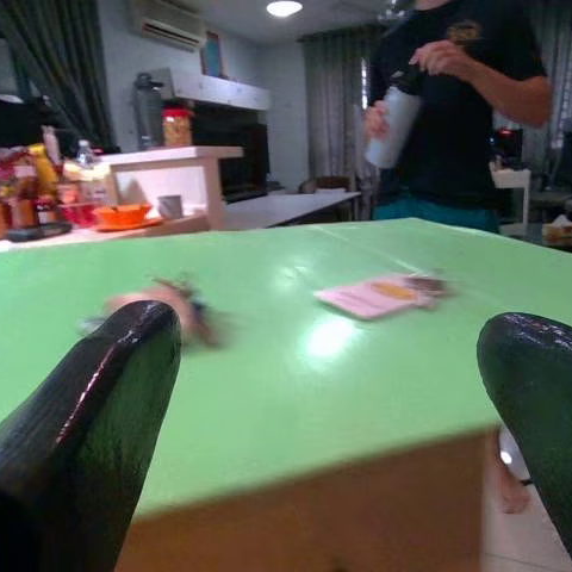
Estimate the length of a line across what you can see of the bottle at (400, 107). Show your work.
Physical size ≈ 23.1 cm
Endpoints: (375, 166), (418, 67)
Size in the image = √((418 - 375)² + (166 - 67)²) = 108 px
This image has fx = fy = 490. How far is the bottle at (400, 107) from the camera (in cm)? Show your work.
Depth = focal length × physical size / size in the image = 490 × 23.1 / 108 = 104.8 cm
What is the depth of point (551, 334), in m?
0.085
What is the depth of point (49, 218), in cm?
140.0
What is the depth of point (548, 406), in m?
0.082
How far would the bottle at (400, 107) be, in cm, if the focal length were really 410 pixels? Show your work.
Depth = focal length × physical size / size in the image = 410 × 23.1 / 108 = 87.7 cm
